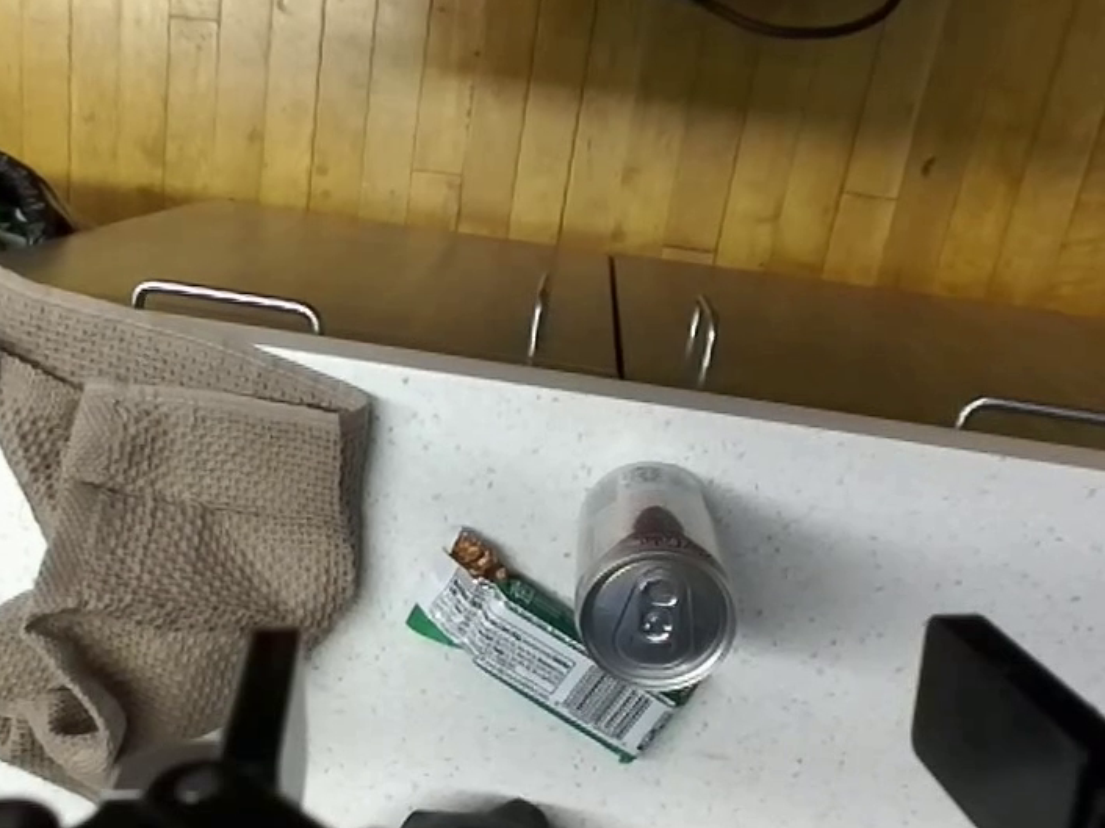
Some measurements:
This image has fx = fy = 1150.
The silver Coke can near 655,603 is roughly 5.2 centimetres across.
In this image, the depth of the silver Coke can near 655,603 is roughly 40.1 centimetres.
